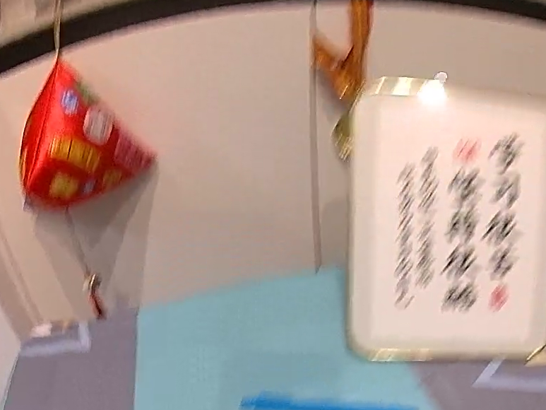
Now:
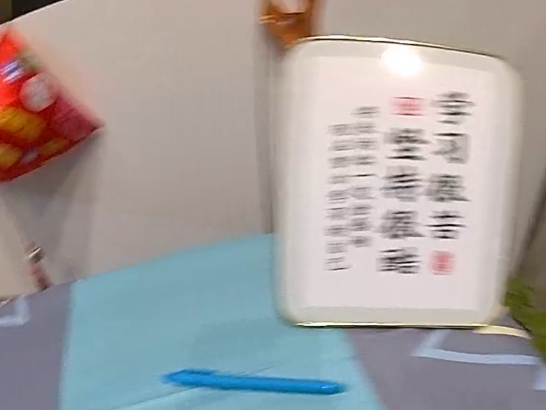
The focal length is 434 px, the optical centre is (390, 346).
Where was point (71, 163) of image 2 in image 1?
[126, 195]
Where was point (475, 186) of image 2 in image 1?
[527, 225]
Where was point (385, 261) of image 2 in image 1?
[446, 296]
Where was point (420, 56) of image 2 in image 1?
[476, 103]
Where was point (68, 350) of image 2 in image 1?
[136, 377]
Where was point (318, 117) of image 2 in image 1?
[383, 164]
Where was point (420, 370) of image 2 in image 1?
[482, 397]
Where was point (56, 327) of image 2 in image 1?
[122, 354]
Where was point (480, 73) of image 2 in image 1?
[530, 117]
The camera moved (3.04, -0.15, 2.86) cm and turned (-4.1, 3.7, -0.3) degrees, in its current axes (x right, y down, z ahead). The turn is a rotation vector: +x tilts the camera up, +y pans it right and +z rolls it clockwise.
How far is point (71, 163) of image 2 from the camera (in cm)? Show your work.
In image 1: (126, 195)
Lens distortion: too large to triangulate
Estimated depth ≈ 44.1 cm
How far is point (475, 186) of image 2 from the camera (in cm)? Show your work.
In image 1: (527, 225)
Lens distortion: too large to triangulate
Estimated depth ≈ 33.6 cm
